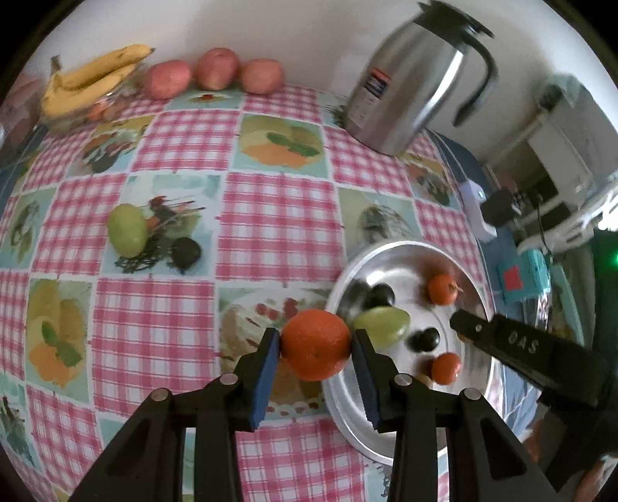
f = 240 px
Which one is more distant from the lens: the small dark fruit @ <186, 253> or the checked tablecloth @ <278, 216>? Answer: The checked tablecloth is further.
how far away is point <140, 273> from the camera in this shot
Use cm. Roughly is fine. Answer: About 17 cm.
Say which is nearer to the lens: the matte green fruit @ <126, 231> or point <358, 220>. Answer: Going with the matte green fruit @ <126, 231>.
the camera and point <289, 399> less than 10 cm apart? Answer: Nope
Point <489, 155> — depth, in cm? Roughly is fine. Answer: 47 cm, roughly.
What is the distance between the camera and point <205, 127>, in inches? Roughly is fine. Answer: Point <205, 127> sits about 9 in away.
